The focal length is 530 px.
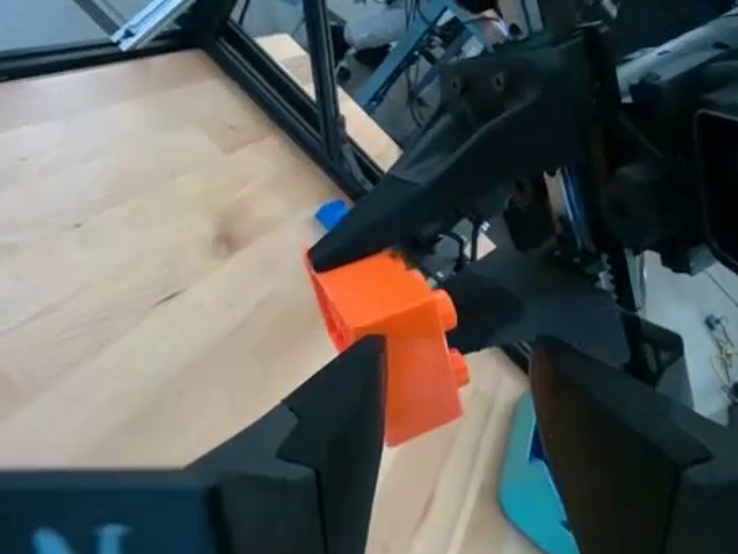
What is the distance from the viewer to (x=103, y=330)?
40.1 cm

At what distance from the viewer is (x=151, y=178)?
507 millimetres

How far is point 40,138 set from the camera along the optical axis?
1.517 ft

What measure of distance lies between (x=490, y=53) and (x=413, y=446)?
426 millimetres

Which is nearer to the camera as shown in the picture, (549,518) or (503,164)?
(503,164)

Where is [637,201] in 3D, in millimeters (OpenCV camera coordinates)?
(78, -22, 148)

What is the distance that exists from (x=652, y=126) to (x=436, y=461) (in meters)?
0.434

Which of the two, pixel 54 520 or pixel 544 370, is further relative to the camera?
pixel 544 370

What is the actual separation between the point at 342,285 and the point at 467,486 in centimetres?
44.9

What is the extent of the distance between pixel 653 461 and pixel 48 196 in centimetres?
48.1

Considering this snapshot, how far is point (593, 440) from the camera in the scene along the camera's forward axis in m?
0.076

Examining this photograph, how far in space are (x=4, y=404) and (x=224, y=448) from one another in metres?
0.350

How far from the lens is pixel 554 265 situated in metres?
0.184

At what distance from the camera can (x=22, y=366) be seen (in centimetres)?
35.7

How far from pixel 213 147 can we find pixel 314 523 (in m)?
0.568

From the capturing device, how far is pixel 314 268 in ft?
0.485

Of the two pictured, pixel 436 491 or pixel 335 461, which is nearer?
pixel 335 461

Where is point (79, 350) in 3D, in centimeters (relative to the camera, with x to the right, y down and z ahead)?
(-20.2, 5.1, 38.3)

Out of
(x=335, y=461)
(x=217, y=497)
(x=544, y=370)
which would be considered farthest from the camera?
(x=544, y=370)

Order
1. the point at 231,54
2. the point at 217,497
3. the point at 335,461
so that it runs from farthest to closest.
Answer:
the point at 231,54, the point at 335,461, the point at 217,497

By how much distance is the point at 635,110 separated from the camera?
14.4 centimetres

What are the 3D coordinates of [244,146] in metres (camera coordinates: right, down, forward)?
(-0.140, -0.148, 0.611)

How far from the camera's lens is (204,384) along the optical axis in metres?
0.422
